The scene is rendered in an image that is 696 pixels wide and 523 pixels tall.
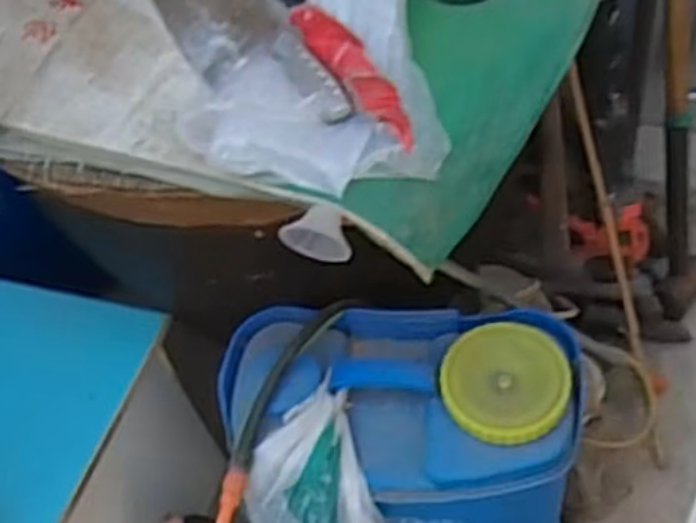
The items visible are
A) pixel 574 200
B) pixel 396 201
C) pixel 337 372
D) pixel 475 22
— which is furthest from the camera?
pixel 574 200

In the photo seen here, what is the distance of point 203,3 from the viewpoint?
862mm

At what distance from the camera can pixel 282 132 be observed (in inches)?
28.72

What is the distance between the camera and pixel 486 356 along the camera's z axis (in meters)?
0.924

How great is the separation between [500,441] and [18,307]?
49.1cm

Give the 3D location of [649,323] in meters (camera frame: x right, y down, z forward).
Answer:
(0.464, 0.096, 1.399)

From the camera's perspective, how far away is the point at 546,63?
2.648ft

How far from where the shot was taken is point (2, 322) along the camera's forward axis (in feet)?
2.925

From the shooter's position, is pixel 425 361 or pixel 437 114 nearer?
pixel 437 114

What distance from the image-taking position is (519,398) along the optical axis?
0.884 meters

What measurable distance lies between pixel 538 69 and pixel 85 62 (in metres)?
0.419

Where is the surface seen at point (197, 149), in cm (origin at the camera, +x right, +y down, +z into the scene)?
(-12.3, -9.2, 74.8)

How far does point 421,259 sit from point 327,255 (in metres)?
0.091

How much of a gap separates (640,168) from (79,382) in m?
0.924

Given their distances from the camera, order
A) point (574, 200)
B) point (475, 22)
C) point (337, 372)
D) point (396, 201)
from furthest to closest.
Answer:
point (574, 200)
point (337, 372)
point (475, 22)
point (396, 201)

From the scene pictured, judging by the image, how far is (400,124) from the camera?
73.4 centimetres

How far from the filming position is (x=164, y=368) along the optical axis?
113.8 cm

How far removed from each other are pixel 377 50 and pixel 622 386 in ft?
2.414

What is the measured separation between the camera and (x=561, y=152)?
51.33 inches

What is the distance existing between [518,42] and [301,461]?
1.487 ft

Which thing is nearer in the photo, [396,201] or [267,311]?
[396,201]

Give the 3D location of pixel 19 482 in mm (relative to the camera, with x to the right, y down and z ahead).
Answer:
(-328, 220, 921)

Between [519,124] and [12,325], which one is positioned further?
[12,325]
